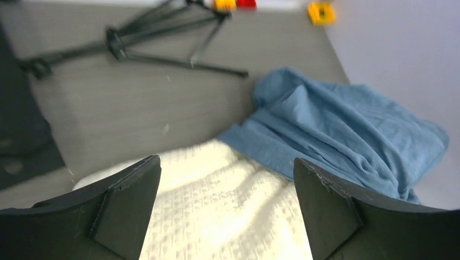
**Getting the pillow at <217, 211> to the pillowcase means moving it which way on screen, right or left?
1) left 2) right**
2

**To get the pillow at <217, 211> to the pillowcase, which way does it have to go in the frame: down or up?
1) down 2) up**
2

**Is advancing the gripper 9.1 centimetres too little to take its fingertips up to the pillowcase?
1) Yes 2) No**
1

